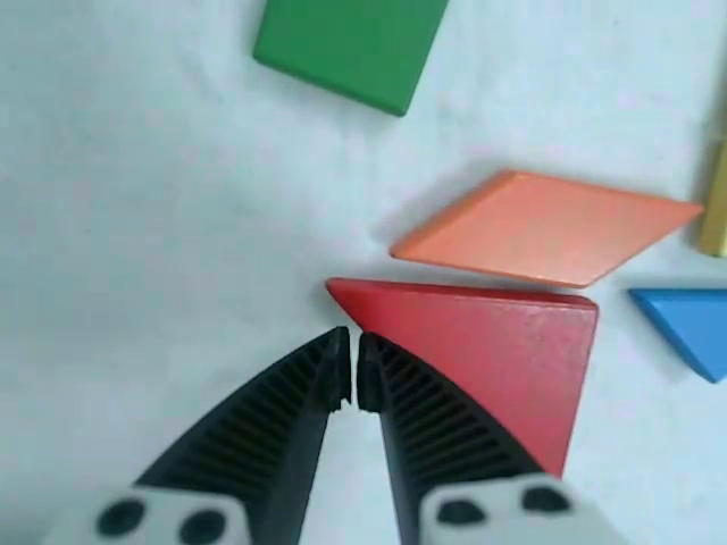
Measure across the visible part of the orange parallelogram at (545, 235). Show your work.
Physical size ≈ 2.7 cm
Endpoints: (538, 281), (555, 178)
Apparent size = √((555 − 538)² + (281 − 178)²) = 104 px
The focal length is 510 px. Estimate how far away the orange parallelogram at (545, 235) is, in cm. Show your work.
Depth = focal length × physical size / apparent size = 510 × 2.7 / 104 = 13.2 cm
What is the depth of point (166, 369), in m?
0.135
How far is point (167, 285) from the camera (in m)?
0.130
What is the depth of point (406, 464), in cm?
8.7
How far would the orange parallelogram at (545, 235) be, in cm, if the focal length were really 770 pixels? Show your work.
Depth = focal length × physical size / apparent size = 770 × 2.7 / 104 = 20.0 cm
